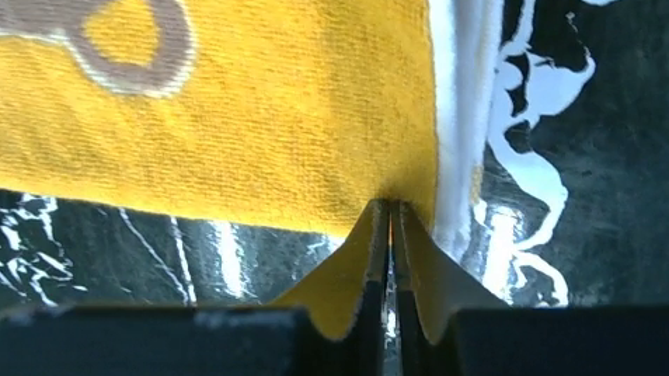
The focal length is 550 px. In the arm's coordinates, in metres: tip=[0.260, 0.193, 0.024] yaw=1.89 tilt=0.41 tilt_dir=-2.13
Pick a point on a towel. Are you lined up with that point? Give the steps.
Towel: at (195, 27)
Going straight down, the gripper lands at: (404, 179)
Error right in the picture ≈ -0.043 m
Error up in the picture ≈ 0.051 m
Picture right, in the arm's axes = (cos(yaw), sin(yaw)) = (cos(1.89), sin(1.89)) = (-0.314, 0.949)
Picture up, in the arm's axes = (-sin(yaw), cos(yaw)) = (-0.949, -0.314)
Move = error right × picture right + error up × picture up = -0.043 × (-0.314, 0.949) + 0.051 × (-0.949, -0.314) = (-0.035, -0.057) m
Target = tip + move = (0.260, 0.193) + (-0.035, -0.057) = (0.225, 0.136) m
Length of the move = √((-0.035)² + (-0.057)²) = 0.067 m
Lined up (within 0.02 m)? 0.067 ≥ 0.02, so no
